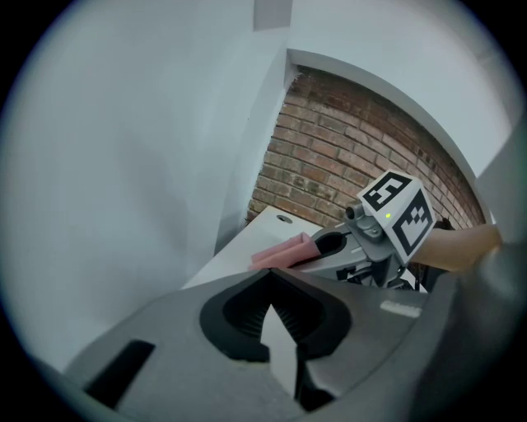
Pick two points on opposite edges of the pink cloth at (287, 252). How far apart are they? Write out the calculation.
Actual span ≈ 9.2 cm
Edge pixels: (249, 267), (314, 243)
Span in pixels = sqrt((314 - 249)^2 + (267 - 243)^2) = 69 px
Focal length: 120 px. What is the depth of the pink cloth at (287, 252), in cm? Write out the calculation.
Depth = focal length * actual span / span in pixels = 120 * 9.2 / 69 = 16.0 cm
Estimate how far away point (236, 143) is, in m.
0.360
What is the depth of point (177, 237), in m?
0.359
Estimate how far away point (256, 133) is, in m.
0.423
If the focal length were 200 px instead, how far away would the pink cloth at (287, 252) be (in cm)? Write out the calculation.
Depth = focal length * actual span / span in pixels = 200 * 9.2 / 69 = 26.7 cm
